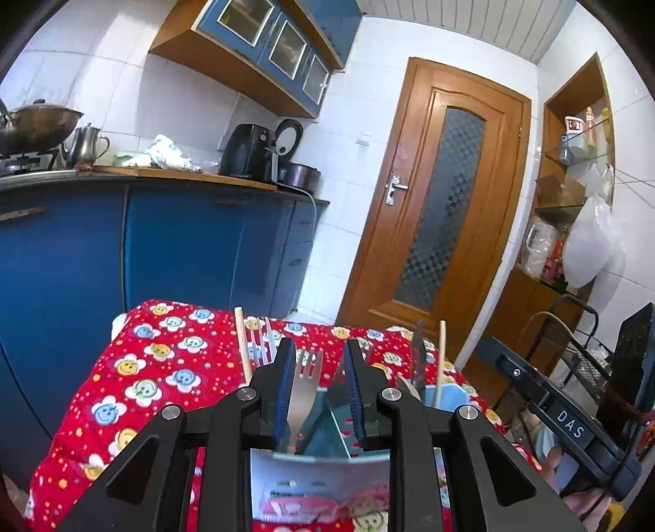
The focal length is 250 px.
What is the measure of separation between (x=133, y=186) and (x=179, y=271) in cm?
30.0

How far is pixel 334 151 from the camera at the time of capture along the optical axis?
1.432 meters

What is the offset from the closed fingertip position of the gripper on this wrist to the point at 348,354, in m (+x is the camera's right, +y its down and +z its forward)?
(0.012, -0.002, -0.021)

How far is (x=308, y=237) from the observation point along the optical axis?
1.484m

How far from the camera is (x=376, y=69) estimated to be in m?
1.194

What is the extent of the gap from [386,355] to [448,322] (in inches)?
47.72

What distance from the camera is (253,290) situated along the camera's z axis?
1110 millimetres

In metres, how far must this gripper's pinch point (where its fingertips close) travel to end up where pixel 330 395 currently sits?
0.061

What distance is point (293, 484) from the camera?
112 mm

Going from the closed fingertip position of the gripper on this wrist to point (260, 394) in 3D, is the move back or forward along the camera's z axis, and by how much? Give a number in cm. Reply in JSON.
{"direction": "back", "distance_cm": 5.2}

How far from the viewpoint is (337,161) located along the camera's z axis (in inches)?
56.75

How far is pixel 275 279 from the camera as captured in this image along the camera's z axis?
1287 mm

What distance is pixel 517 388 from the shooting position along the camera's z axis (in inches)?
4.64

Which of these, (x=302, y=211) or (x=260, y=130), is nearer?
(x=260, y=130)

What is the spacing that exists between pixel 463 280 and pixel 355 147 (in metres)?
1.027

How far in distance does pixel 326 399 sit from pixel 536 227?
4.530ft

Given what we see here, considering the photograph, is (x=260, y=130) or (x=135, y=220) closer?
(x=135, y=220)

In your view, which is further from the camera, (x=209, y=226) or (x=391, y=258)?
(x=391, y=258)

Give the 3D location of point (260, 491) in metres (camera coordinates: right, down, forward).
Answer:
(-0.038, 0.132, 0.114)

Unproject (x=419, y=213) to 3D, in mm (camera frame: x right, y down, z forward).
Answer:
(557, -384, 1338)

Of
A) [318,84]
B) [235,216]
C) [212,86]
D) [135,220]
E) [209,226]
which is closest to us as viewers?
[135,220]

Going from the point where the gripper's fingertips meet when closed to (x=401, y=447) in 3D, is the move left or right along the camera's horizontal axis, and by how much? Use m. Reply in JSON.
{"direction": "right", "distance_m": 0.021}

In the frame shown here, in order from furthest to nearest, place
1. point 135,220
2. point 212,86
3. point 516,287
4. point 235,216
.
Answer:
point 516,287 > point 212,86 > point 235,216 > point 135,220

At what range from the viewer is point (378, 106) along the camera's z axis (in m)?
1.266

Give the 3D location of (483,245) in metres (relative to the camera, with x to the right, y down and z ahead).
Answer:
(0.943, -0.206, 1.250)

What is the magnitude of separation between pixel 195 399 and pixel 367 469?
0.197m

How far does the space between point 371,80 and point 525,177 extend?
1135mm
